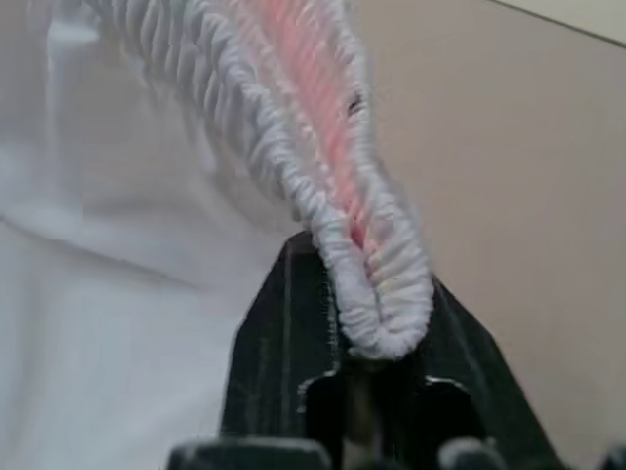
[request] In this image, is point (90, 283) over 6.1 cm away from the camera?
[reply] yes
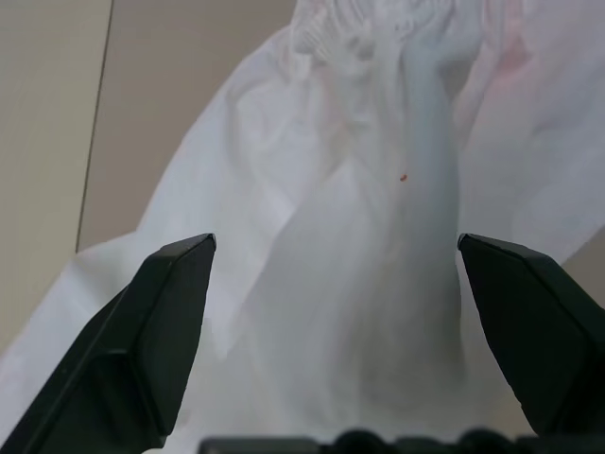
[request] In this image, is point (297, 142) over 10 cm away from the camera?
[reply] yes
